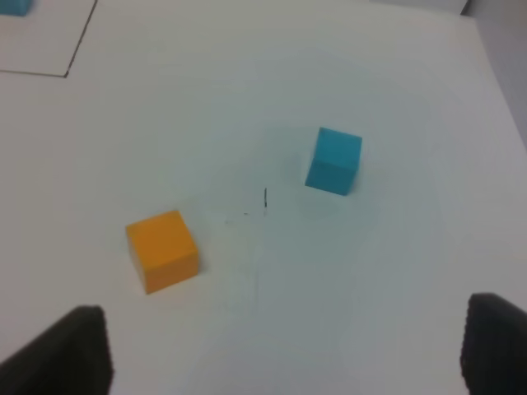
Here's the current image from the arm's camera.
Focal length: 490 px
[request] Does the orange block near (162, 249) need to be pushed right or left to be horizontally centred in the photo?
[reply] right
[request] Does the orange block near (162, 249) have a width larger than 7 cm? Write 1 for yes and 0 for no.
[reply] 0
